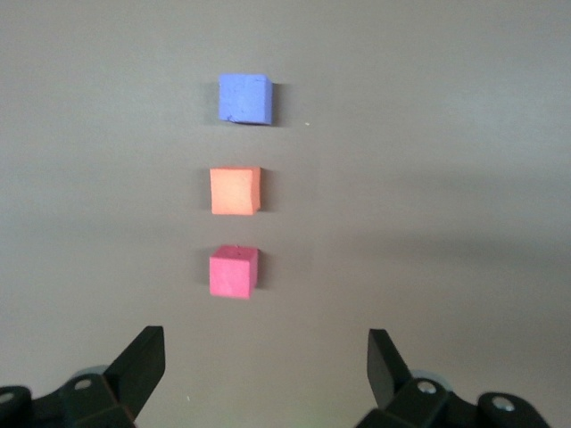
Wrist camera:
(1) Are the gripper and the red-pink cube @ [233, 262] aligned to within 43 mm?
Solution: no
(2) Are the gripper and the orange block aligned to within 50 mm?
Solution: no
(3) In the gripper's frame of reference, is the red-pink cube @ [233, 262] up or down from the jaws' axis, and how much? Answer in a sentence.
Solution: The up/down offset of the red-pink cube @ [233, 262] from the tool axis, in the end effector's frame, is 32 mm down.
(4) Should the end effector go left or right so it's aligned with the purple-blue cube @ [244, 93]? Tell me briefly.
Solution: Looks like left.
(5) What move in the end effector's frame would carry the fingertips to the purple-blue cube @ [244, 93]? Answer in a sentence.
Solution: It's 46 mm to the left, 198 mm up and 301 mm forward.
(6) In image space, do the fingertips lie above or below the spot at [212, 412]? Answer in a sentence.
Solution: In the photo, the fingertips are above the spot at [212, 412].
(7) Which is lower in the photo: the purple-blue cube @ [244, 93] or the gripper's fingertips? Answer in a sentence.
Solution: In the photo, the gripper's fingertips appear lower than the purple-blue cube @ [244, 93].
